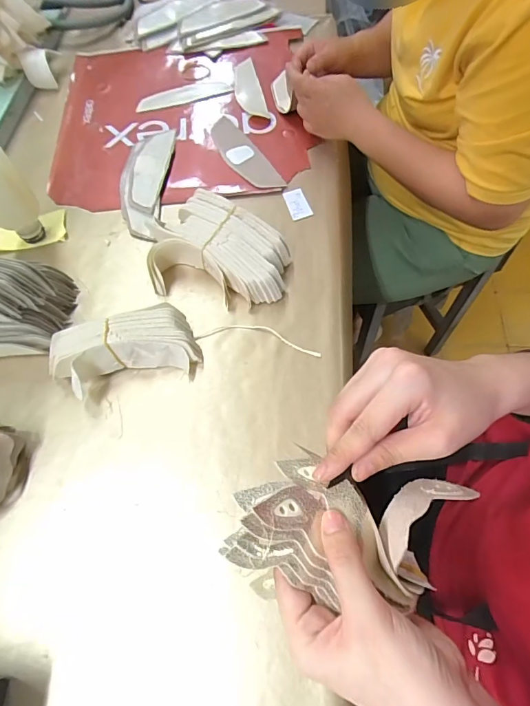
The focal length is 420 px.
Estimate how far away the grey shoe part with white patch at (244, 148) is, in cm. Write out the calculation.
Edges: (218, 119), (280, 189)
True size: about 14.1 cm
Apparent size = sqrt((280 - 218)^2 + (189 - 119)^2) = 94 px
Depth = focal length * true size / apparent size = 420 * 14.1 / 94 = 63.0 cm
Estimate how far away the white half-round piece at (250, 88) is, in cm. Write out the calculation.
Edges: (248, 58), (268, 119)
True size: about 10.9 cm
Apparent size = sqrt((268 - 248)^2 + (119 - 58)^2) = 64 px
Depth = focal length * true size / apparent size = 420 * 10.9 / 64 = 71.5 cm
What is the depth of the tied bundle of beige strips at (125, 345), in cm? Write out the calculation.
Edges: (48, 367), (193, 334)
True size: about 16.5 cm
Apparent size = sqrt((193 - 48)^2 + (367 - 334)^2) = 149 px
Depth = focal length * true size / apparent size = 420 * 16.5 / 149 = 46.5 cm
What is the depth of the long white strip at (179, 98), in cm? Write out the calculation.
Edges: (136, 108), (232, 86)
True size: about 16.9 cm
Apparent size = sqrt((232 - 136)^2 + (108 - 86)^2) = 98 px
Depth = focal length * true size / apparent size = 420 * 16.9 / 98 = 72.4 cm
